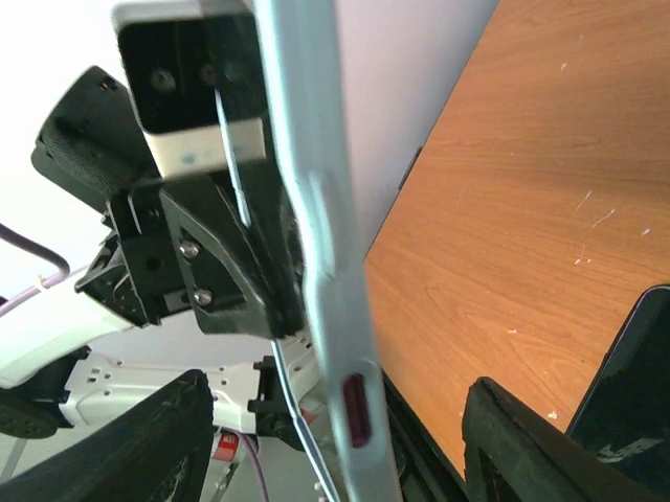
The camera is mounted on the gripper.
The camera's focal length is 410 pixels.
How far is the surface at <54, 63> from me, looking through this camera (inches)? 21.9 inches
How far off is the surface at <195, 108> from whoever took this picture (inches)? 6.2 inches
I want to know how far the surface at <196, 86> is from the camera. [inches] 6.1 inches
What distance separates the surface at <280, 398> from the camera (inches)? 16.6 inches
Does the surface at <99, 132> fall at a range of less than 20 inches from the camera? Answer yes or no. yes
